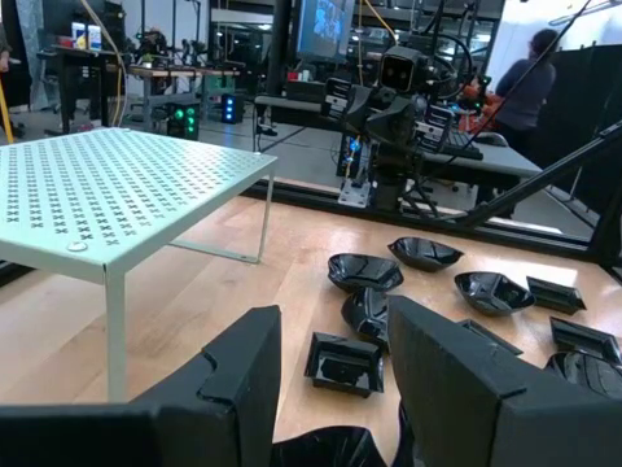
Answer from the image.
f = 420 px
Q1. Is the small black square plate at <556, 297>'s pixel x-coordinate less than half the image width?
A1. no

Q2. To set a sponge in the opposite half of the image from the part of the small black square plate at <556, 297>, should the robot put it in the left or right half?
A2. left

